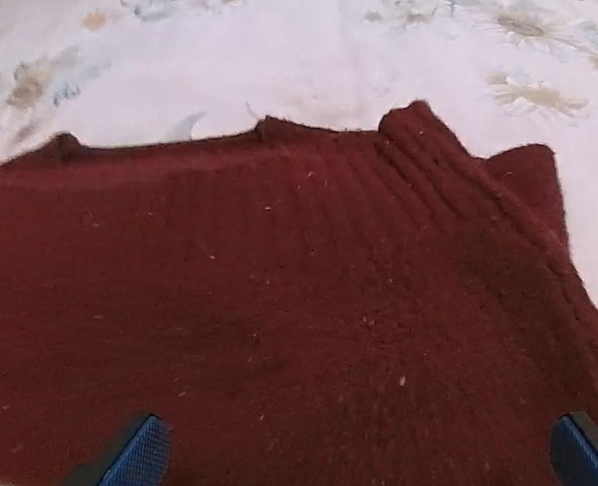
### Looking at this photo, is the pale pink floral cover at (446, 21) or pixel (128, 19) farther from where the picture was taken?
Pixel (128, 19)

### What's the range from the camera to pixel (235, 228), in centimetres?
Approx. 24.5 centimetres

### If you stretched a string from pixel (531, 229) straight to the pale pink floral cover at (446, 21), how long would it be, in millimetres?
Approx. 316 millimetres

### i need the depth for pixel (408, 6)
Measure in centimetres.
Approx. 45.4 centimetres

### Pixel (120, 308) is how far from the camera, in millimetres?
Approx. 225 millimetres

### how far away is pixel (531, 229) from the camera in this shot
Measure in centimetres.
Approx. 20.3 centimetres

